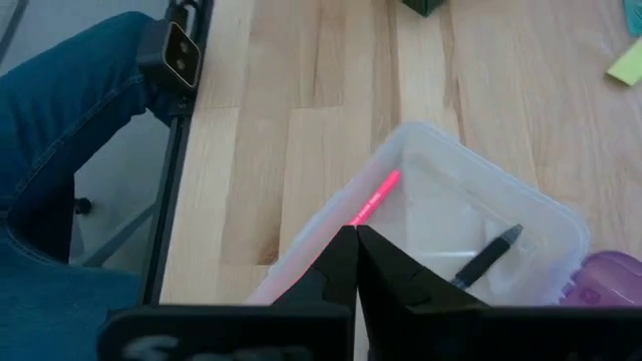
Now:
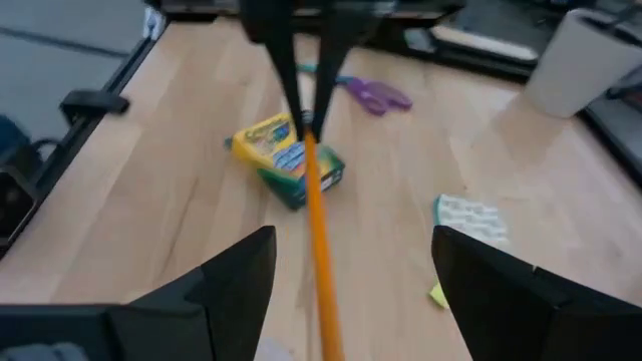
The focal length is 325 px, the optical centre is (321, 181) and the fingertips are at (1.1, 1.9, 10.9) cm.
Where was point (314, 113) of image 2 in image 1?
out of view
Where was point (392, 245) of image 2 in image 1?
[552, 29]
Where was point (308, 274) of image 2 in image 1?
[451, 72]
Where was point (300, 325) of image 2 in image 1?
[451, 121]
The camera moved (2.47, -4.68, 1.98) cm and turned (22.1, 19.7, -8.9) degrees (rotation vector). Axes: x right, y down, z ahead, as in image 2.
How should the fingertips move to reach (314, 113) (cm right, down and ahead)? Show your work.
Match in image 1: out of view, so can't triangulate
Depth: about 20.3 cm
Right of the camera = (x - centre x) * depth / focal length = (314 - 321) * 20.3 / 325 = -0.4 cm
Down from the camera = (y - centre y) * depth / focal length = (113 - 181) * 20.3 / 325 = -4.2 cm
Offset = (right, down, depth) - fingertips = (-0.4, -4.2, 20.3) - (1.1, 1.9, 10.9) = (-1.5, -6.1, 9.4) cm
Is that point where the fingertips would close? no
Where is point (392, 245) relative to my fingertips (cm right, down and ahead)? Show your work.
Match in image 1: (552, 29)
Lens distortion: small
With the camera's turn undone = (552, 29) rotated by (-22.1, -19.7, 8.9) degrees = (409, 197)
Shift in y = 197 - 245 = -48 px
Pixels from centre = 197 - 181 = 16 px
Depth = (focal length * move down - pixels from centre * move ahead) / shift = (325 * (-4.68) - 16 * 1.98) / (-48) = (-1521 - 31.68) / (-48) = -1552.68 / (-48) = 32.3 cm
Right of the camera = (x - centre x) * depth / focal length = (392 - 321) * 32.3 / 325 = 7.1 cm
Down from the camera = (y - centre y) * depth / focal length = (245 - 181) * 32.3 / 325 = 6.4 cm
Offset = (right, down, depth) - fingertips = (7.1, 6.4, 32.3) - (1.1, 1.9, 10.9) = (6.0, 4.5, 21.4) cm
Is that point where the fingertips would close? no
